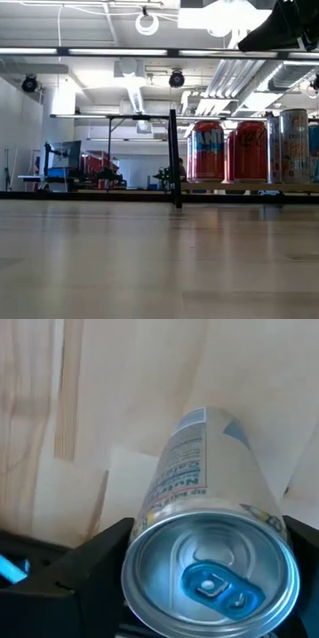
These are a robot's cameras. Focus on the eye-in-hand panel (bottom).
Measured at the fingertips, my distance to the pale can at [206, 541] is 0.031 m.
